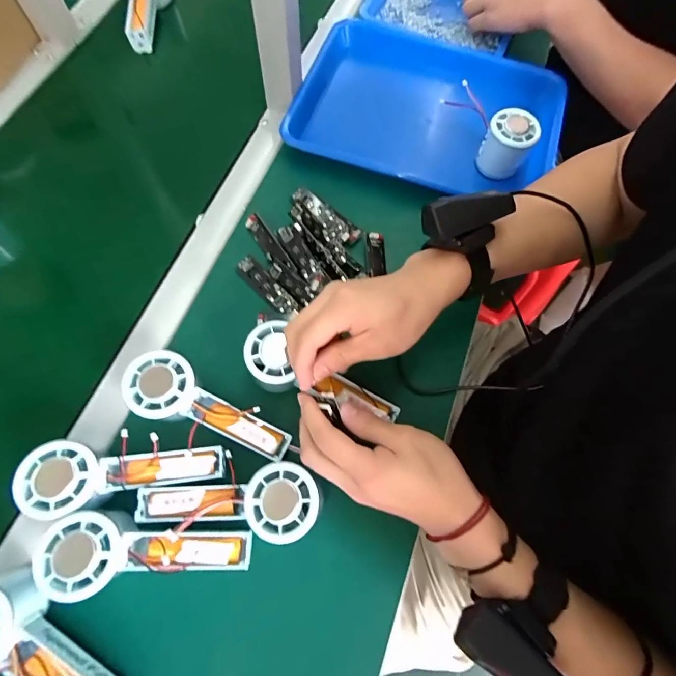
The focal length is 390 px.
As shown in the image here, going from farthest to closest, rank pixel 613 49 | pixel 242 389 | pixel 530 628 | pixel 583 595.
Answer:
pixel 613 49, pixel 242 389, pixel 583 595, pixel 530 628

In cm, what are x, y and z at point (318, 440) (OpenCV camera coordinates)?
(-1.5, 7.8, 29.8)

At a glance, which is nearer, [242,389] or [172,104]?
[242,389]

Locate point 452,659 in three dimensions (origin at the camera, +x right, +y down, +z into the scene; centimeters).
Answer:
(14.1, 39.6, 47.9)

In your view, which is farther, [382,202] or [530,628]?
[382,202]

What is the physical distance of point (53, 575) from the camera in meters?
0.281

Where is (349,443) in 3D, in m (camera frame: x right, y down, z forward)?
(0.009, 0.080, 0.294)

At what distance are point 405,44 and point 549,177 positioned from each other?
36.2 centimetres

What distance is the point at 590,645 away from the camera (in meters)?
0.263

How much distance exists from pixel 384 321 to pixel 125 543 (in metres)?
0.264

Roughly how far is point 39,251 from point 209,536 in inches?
31.47

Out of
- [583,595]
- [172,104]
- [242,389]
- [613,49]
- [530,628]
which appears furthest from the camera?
[172,104]

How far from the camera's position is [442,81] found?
565 millimetres

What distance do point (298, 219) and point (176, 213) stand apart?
24.24 inches

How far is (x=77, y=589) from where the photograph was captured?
28.0cm

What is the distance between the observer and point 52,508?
29.6 centimetres

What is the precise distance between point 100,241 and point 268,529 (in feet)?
2.726

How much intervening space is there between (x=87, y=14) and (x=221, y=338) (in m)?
0.559

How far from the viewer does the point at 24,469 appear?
0.302 m

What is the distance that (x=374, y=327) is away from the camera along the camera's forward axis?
297 mm

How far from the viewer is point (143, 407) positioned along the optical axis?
0.325 meters

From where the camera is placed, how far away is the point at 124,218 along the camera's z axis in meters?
0.872

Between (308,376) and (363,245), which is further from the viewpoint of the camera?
(363,245)
